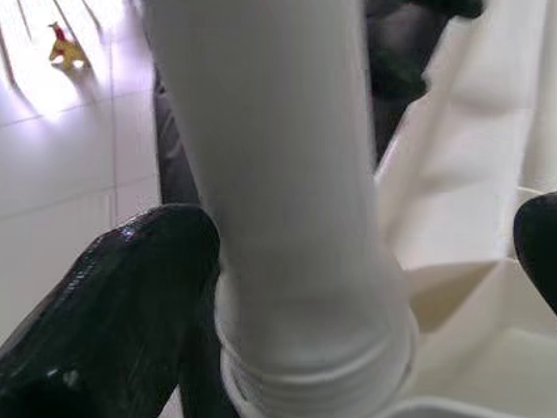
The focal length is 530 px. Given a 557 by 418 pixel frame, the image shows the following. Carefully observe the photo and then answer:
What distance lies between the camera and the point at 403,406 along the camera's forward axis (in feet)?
0.422

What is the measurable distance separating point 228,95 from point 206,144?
0.46 inches

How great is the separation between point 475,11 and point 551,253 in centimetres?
20.3

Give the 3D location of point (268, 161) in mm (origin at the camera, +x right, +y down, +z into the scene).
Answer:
(-2, -8, 91)

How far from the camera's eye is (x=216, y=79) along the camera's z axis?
83 millimetres

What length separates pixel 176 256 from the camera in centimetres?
8.3

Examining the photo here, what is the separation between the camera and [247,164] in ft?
0.300

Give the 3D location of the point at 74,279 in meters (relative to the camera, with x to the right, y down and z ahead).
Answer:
(-0.027, 0.009, 0.075)

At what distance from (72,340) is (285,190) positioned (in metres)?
0.042

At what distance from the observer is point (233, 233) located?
10.3cm

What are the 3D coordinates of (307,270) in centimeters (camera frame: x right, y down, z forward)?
(0.6, 1.2, 10.5)

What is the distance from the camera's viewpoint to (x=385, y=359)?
12.4 centimetres

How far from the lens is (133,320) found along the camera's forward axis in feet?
0.233

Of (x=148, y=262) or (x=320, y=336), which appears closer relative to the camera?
(x=148, y=262)

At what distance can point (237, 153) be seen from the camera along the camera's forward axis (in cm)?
9.1

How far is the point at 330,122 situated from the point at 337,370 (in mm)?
58

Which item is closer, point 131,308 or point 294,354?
point 131,308

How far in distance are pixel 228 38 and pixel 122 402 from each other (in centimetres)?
5.1

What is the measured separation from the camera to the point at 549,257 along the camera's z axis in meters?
0.086

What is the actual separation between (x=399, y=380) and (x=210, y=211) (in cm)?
6.5
